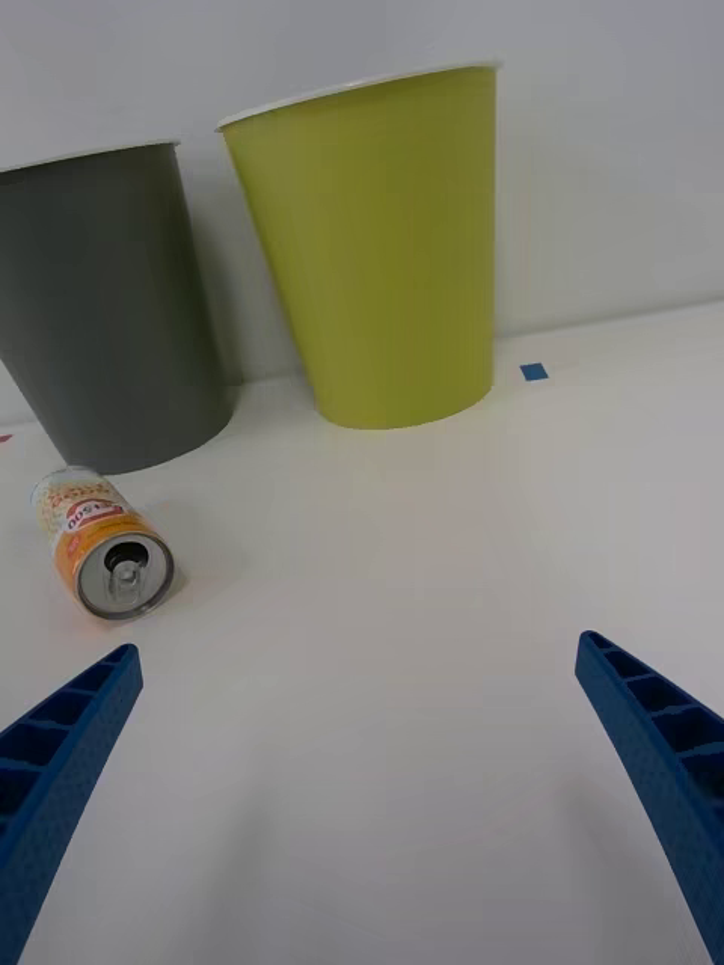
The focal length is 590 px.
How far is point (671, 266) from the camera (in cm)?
56.9
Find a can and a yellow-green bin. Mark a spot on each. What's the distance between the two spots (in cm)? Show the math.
Can: at (97, 545), depth ~ 29.8 cm
Yellow-green bin: at (377, 235), depth ~ 38.8 cm
Gap across the image ~ 24.2 cm
Depth gap = 38.8 - 29.8 = 9.0 cm
Total distance = sqrt(gap across the image**2 + depth gap**2) = sqrt(24.2**2 + 9.0**2) = 25.8 cm
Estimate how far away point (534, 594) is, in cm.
28.2
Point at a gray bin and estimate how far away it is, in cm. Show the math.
Location: (104, 309)
Opposite edges: (66, 159), (135, 468)
Apparent span = sqrt((135 - 66)**2 + (468 - 159)**2) = 317 px
Actual span ~ 22.7 cm
Depth = focal length * actual span / apparent span = 590 * 22.7 / 317 = 42.2 cm
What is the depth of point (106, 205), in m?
0.395
